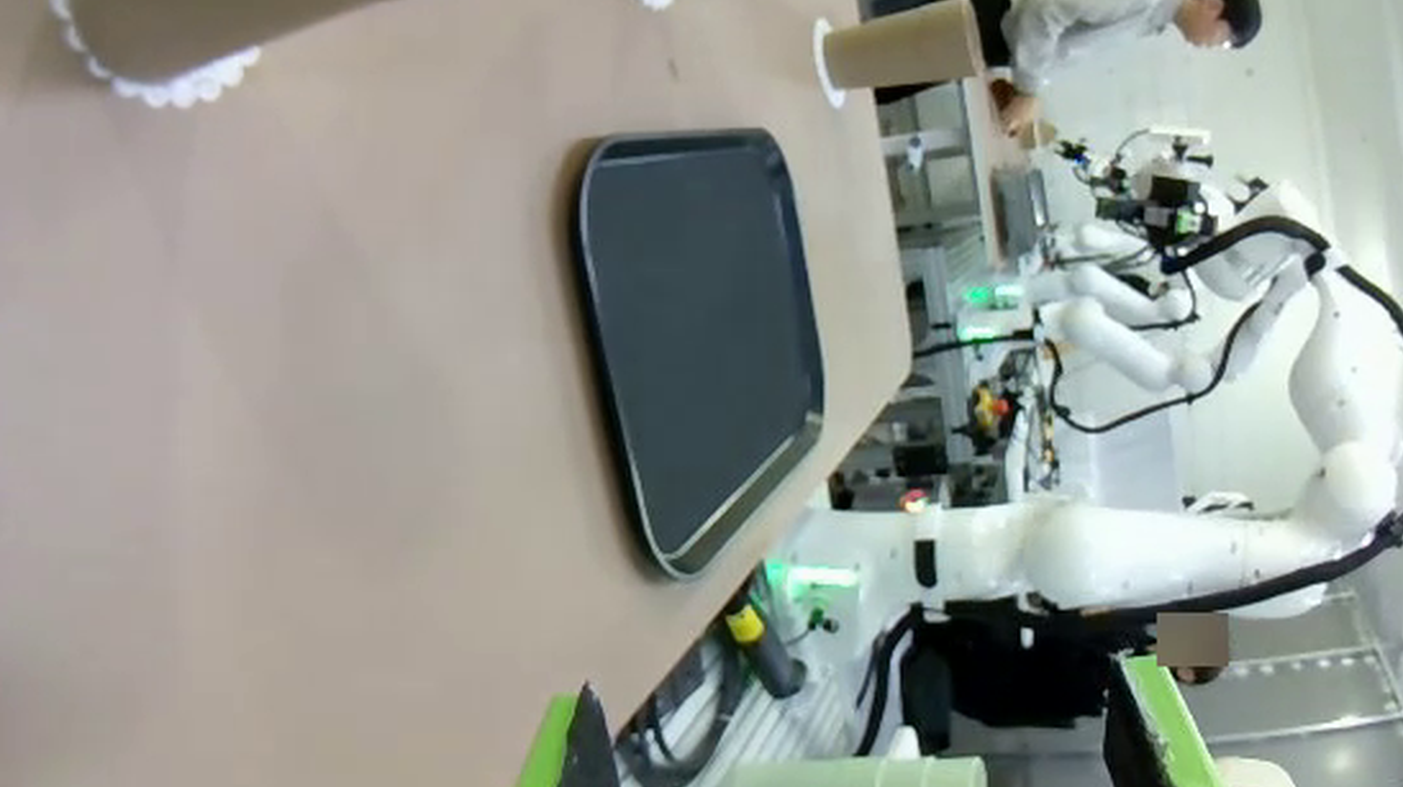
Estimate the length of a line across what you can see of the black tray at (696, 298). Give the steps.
Real span ≈ 26.2 cm
Opposite edges: (668, 133), (735, 528)
Apparent span = sqrt((735 - 668)^2 + (528 - 133)^2) = 401 px
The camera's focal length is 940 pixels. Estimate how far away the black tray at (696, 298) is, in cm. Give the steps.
Depth = focal length * real span / apparent span = 940 * 26.2 / 401 = 61.4 cm
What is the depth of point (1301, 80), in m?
4.402
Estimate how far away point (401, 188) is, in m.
0.361
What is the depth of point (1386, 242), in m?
3.611
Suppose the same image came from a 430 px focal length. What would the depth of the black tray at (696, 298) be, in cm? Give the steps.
Depth = focal length * real span / apparent span = 430 * 26.2 / 401 = 28.1 cm
